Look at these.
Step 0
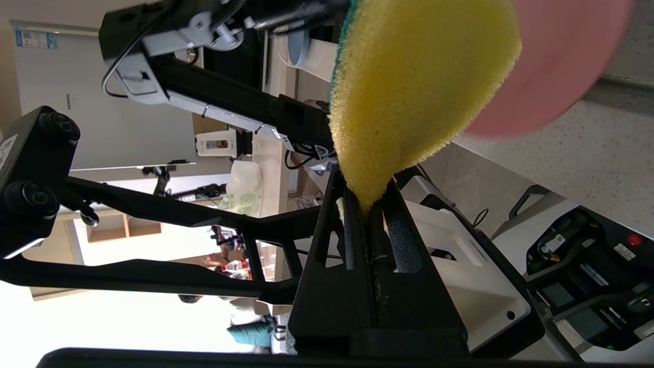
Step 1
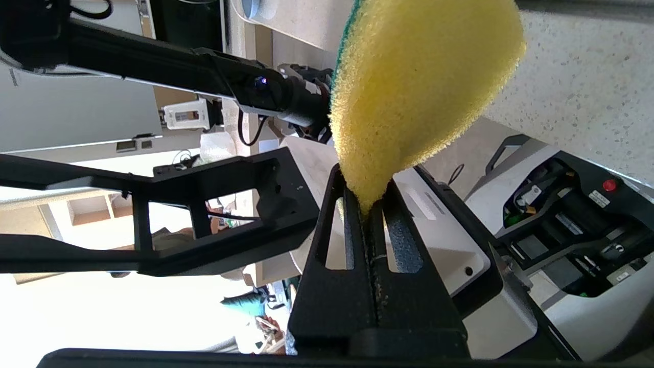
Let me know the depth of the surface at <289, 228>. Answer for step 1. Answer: 0.256 m from the camera.
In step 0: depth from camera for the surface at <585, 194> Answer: Close to 0.336 m.
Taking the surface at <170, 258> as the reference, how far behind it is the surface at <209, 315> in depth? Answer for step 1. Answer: 3.979 m behind.
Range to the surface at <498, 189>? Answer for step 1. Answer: Roughly 1.066 m.
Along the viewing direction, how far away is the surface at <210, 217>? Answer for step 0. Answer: 0.300 m.
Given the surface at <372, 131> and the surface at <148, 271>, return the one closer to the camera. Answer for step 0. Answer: The surface at <372, 131> is closest.
